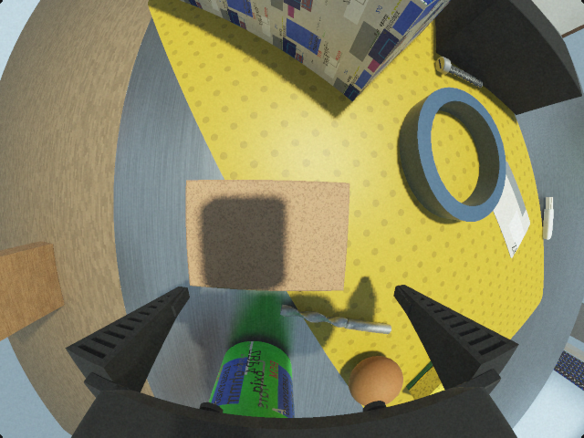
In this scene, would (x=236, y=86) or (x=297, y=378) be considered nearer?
(x=236, y=86)

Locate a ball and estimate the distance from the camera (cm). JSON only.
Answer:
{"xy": [375, 380], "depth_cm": 11.9}

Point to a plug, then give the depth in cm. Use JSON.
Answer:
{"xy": [546, 218], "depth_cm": 14.8}

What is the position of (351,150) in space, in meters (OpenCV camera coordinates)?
(0.039, -0.045, 0.139)

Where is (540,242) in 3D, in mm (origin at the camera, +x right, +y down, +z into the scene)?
(311, 29, 156)

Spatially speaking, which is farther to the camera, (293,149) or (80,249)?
(80,249)

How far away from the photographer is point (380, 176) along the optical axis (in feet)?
0.462

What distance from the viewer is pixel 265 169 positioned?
0.451 ft

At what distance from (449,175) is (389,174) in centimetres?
5.6

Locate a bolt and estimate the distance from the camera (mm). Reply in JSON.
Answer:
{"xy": [445, 67], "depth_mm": 122}

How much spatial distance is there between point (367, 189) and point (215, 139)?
10.4 centimetres

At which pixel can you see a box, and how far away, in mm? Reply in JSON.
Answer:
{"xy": [266, 234], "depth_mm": 92}

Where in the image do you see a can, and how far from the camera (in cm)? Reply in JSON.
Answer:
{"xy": [255, 381], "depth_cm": 10.3}

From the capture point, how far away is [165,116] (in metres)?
0.132

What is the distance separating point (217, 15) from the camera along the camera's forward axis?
4.80 inches

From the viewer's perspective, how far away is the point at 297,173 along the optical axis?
0.139m

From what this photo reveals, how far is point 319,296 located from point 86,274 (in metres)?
1.640

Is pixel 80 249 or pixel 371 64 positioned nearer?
pixel 371 64

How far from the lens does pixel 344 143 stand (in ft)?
0.453

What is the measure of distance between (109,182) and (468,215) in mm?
1445

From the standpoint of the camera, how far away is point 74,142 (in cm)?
92.6

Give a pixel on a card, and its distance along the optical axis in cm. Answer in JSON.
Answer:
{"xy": [512, 213], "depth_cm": 14.9}

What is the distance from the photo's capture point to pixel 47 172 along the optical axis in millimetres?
926
